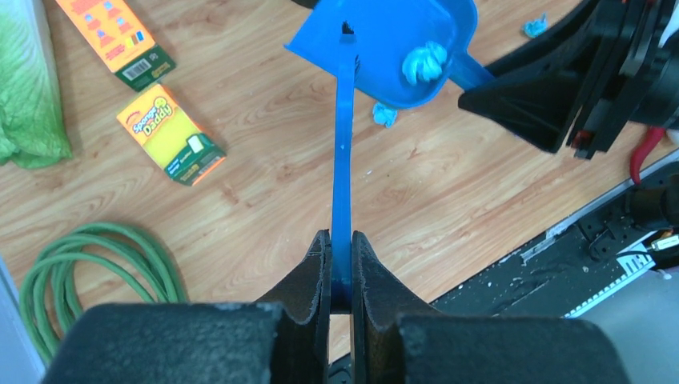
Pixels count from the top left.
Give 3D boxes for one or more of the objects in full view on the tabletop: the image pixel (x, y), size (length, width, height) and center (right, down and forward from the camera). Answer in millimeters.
yellow sponge box: [173, 141], [127, 71, 69], [-227, -73, 490] mm

